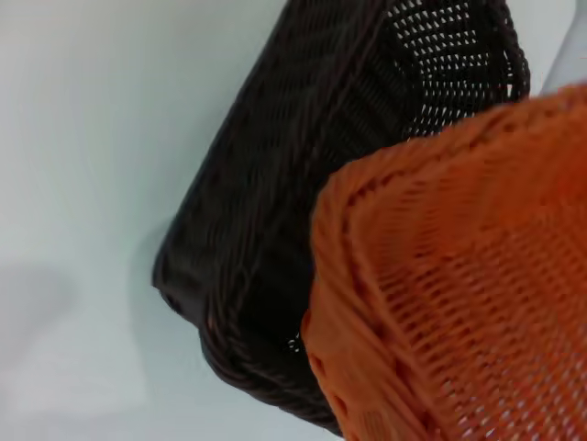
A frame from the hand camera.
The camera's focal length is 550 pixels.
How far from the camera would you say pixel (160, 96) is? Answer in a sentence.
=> From the lens, pixel (160, 96) is about 310 mm away.
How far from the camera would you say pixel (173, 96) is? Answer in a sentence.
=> From the lens, pixel (173, 96) is about 316 mm away.
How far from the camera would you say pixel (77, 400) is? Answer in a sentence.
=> From the lens, pixel (77, 400) is about 304 mm away.
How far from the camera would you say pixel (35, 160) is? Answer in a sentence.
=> From the lens, pixel (35, 160) is about 269 mm away.
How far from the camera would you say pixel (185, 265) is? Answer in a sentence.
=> From the lens, pixel (185, 265) is about 290 mm away.
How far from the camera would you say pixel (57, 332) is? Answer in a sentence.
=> From the lens, pixel (57, 332) is about 290 mm away.
